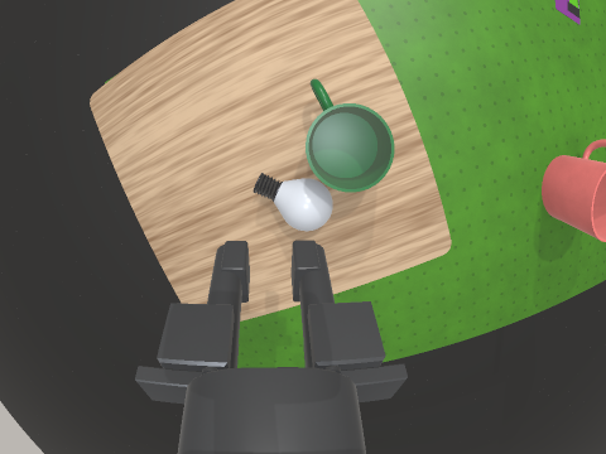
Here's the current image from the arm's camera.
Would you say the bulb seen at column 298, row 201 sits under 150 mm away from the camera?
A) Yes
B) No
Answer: B) No
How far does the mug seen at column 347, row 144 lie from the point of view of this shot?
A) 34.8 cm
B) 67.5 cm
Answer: A) 34.8 cm
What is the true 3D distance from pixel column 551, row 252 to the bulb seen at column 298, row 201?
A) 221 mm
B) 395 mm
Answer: B) 395 mm
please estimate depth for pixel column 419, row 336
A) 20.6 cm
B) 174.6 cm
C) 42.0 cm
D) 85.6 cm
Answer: C) 42.0 cm
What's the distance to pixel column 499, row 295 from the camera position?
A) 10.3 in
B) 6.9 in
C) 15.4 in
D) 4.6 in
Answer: C) 15.4 in
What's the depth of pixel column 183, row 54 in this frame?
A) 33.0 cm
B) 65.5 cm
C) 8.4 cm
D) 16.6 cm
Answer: A) 33.0 cm
